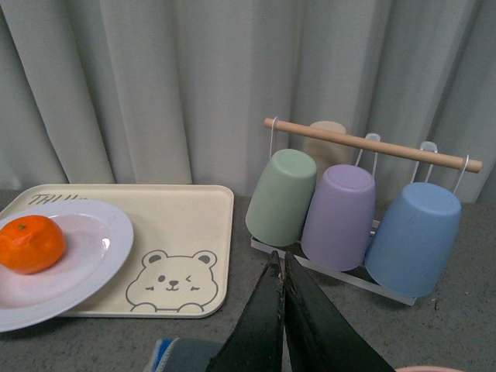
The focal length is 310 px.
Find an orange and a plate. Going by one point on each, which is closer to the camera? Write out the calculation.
Orange: at (32, 239), depth ≈ 37.8 cm
Plate: at (97, 229), depth ≈ 47.3 cm
Comparison: 37.8 < 47.3
Answer: orange
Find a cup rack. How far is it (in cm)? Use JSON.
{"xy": [359, 278], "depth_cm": 39.6}
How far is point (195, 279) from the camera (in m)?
0.40
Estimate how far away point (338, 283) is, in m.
0.41
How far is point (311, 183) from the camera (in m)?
0.34
